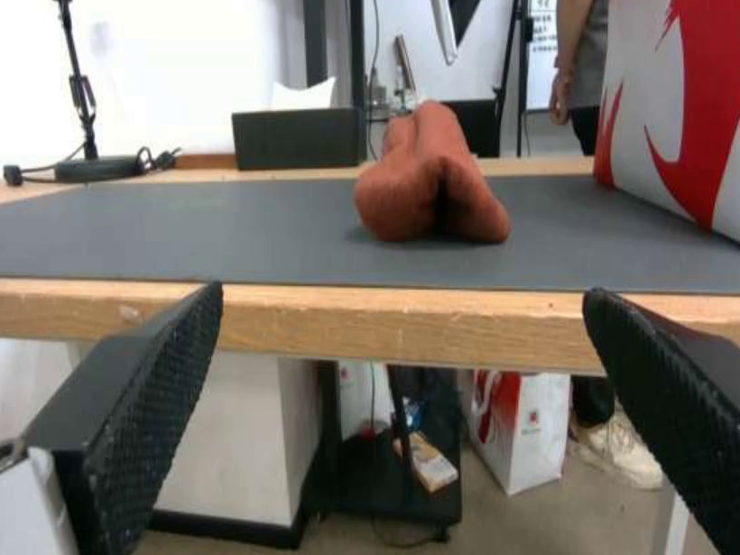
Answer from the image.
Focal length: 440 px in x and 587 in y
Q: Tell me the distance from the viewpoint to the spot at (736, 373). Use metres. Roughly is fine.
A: 0.09 m
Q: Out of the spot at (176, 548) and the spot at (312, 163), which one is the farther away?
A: The spot at (176, 548)
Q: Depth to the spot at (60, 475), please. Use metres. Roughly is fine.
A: 0.06 m
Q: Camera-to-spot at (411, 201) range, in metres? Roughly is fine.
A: 0.34 m
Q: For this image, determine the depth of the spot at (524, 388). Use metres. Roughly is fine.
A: 1.21 m
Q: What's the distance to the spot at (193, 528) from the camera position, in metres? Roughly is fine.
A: 1.18 m
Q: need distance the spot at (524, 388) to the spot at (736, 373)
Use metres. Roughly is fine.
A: 1.19 m
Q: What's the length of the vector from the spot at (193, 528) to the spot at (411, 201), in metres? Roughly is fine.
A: 1.12 m
